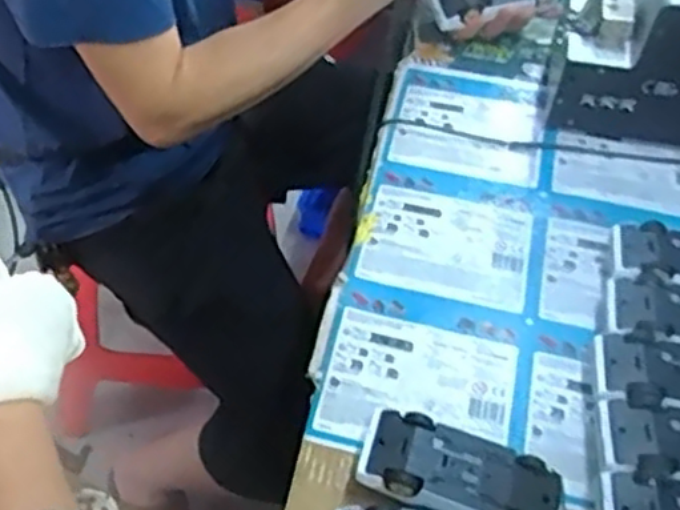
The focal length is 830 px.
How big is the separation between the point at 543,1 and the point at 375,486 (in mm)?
541

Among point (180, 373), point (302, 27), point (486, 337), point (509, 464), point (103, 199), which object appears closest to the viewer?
point (509, 464)

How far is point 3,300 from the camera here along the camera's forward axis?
31.5cm

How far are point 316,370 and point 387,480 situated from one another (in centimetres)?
10.9

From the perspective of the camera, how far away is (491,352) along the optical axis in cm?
63.8

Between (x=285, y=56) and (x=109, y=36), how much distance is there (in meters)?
0.153

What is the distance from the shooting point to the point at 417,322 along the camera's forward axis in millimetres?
650

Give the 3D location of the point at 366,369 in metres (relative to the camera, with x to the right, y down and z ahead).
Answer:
(0.019, 0.085, 0.625)

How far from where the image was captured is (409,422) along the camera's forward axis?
557mm

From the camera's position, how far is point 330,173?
1213 mm

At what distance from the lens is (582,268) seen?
69.1 centimetres

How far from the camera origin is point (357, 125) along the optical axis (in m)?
1.199

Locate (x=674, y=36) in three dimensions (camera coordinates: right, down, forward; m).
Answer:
(0.264, -0.174, 0.704)

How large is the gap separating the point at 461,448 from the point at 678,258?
9.32 inches

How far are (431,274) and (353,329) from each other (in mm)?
87

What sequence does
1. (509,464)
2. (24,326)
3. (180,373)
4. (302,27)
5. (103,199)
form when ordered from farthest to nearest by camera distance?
(180,373) > (103,199) > (302,27) > (509,464) > (24,326)

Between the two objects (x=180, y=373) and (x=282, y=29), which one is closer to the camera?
(x=282, y=29)

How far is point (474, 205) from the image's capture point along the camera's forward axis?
0.735 meters

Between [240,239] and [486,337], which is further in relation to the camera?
[240,239]

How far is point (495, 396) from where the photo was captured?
2.017 feet

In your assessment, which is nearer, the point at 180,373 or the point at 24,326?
the point at 24,326

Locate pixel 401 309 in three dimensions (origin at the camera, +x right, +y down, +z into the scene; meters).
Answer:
(0.047, 0.043, 0.659)

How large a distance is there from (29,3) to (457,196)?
397mm
